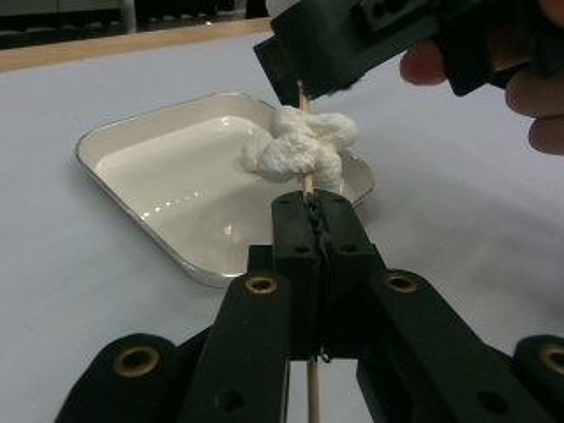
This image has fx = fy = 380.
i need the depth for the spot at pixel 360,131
~34.9 centimeters
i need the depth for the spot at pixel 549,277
~24.1 centimeters
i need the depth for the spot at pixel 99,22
~185.9 centimeters
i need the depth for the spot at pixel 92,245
~19.9 centimeters
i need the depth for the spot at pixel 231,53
~42.4 centimeters
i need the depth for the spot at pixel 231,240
~21.6 centimeters
